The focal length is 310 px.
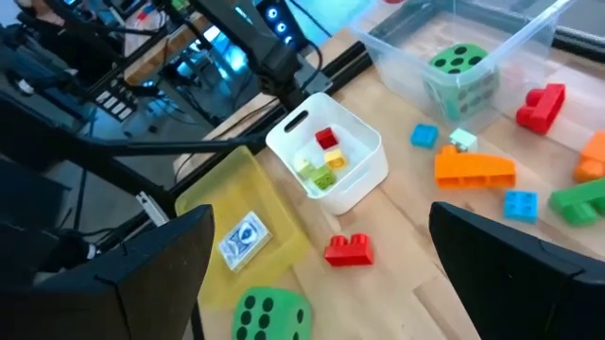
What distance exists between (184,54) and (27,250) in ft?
8.488

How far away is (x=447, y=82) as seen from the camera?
1.183 ft

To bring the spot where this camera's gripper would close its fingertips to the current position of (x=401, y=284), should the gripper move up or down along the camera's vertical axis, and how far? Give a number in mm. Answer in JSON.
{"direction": "down", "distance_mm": 134}

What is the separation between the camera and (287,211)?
47.6cm

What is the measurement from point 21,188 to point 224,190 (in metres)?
3.111

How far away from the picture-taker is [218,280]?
53.9 centimetres

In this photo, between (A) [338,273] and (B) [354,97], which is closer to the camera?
(A) [338,273]

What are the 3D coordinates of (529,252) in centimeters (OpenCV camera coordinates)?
(5.1, 1.9, 6.8)

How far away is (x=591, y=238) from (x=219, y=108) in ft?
7.669

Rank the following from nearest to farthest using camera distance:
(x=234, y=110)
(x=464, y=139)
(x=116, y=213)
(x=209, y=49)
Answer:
(x=464, y=139)
(x=234, y=110)
(x=116, y=213)
(x=209, y=49)

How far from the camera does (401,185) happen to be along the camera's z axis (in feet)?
1.565

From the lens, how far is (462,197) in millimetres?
422

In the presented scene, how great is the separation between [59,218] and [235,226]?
3.117m

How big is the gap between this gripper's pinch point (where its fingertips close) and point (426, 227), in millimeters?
362

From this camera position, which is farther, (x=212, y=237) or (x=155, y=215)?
(x=155, y=215)

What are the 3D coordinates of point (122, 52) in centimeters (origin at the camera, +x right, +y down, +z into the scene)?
(-93.2, -60.7, 160.0)

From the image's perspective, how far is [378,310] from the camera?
1.305 ft

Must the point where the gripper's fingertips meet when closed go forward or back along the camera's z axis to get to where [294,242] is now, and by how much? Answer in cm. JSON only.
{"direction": "forward", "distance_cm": 34.5}

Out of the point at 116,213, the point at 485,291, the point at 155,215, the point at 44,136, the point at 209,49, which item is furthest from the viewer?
the point at 209,49

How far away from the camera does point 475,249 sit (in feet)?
0.276

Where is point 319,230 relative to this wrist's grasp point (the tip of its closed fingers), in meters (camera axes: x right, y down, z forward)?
(0.022, 0.084, 0.394)

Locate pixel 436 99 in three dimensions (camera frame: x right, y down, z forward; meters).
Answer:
(0.199, -0.100, 0.448)

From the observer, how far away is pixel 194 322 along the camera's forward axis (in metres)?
0.524

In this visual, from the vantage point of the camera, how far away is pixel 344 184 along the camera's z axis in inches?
17.59

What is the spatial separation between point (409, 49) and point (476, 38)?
121 mm

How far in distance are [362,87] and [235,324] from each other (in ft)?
1.609

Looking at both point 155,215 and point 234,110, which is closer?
point 155,215
